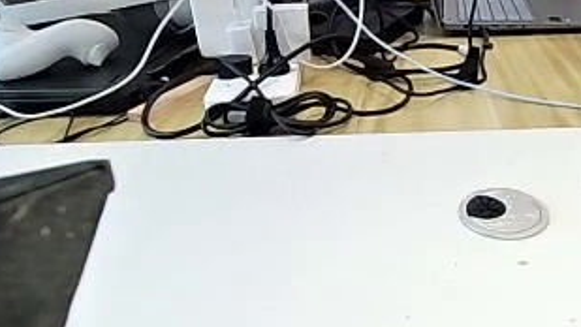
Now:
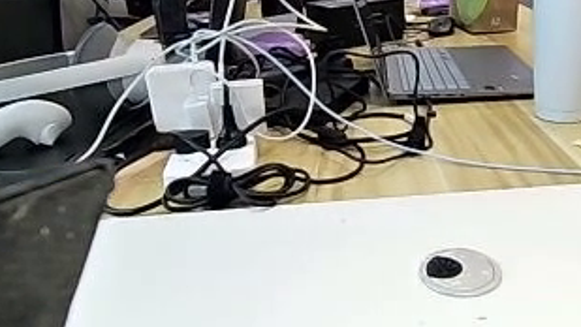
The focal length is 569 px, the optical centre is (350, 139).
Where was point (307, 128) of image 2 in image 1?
[353, 57]
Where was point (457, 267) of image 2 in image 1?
[501, 208]
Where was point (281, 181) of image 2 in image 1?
[322, 110]
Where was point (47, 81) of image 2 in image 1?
[95, 1]
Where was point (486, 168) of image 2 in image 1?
[542, 105]
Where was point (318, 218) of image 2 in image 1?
[359, 151]
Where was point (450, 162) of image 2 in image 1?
[503, 97]
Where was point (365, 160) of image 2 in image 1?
[412, 92]
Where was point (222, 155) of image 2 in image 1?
[263, 81]
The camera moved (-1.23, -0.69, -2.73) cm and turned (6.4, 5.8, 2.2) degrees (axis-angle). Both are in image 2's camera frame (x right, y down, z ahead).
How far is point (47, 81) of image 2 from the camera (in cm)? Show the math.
Same point in image 1: (95, 1)
Lens distortion: small
Corrected for the turn = (95, 1) rotated by (-6.4, -5.8, -2.2) degrees = (24, 73)
Parallax in x = 24 - 47 = -23 px
Pixels from centre = 24 - 350 = -326 px
Depth = (focal length * move right - pixels from centre * move ahead) / parallax = (569 * (-1.23) - (-326) * (-2.73)) / (-23) = (-699.87 - 889.98) / (-23) = -1589.85 / (-23) = 69.1 cm
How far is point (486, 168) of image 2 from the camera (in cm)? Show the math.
Same point in image 1: (542, 105)
Lens distortion: small
Corrected for the turn = (542, 105) rotated by (-6.4, -5.8, -2.2) degrees = (479, 163)
Parallax in x = 479 - 486 = -7 px, too small to triangulate
Depth ≈ 59.3 cm
